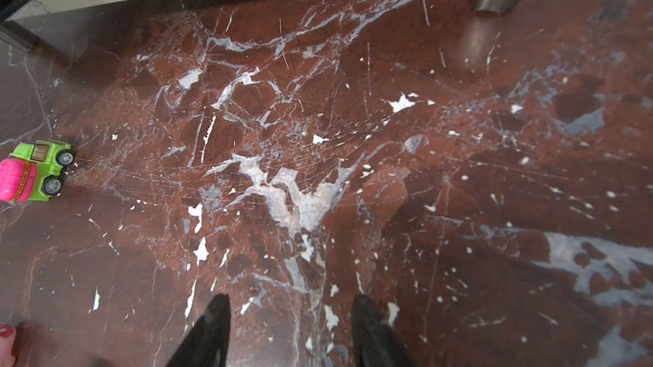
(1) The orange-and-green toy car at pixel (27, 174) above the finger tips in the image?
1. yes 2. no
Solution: 1
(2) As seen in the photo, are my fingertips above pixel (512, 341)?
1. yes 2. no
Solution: 1
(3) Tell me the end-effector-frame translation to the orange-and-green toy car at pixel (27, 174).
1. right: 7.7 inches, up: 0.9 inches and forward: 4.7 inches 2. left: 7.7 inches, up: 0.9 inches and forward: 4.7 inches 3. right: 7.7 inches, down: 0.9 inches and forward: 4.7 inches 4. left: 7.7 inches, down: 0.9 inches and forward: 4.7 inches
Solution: 4
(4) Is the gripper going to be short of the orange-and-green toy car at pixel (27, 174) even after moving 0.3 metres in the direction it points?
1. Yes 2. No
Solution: 2
